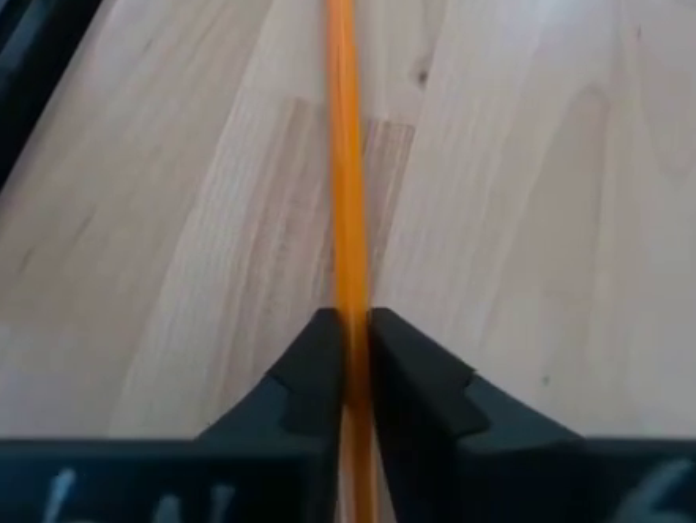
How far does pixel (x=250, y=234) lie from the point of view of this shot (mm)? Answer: 120 mm.
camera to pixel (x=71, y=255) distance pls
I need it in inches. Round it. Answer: 5 in.
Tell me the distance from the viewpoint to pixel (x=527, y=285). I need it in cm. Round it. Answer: 12 cm.
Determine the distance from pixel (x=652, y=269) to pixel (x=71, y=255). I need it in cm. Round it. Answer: 13 cm.
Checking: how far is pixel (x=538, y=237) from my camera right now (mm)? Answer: 124 mm.
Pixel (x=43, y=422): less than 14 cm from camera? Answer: Yep.
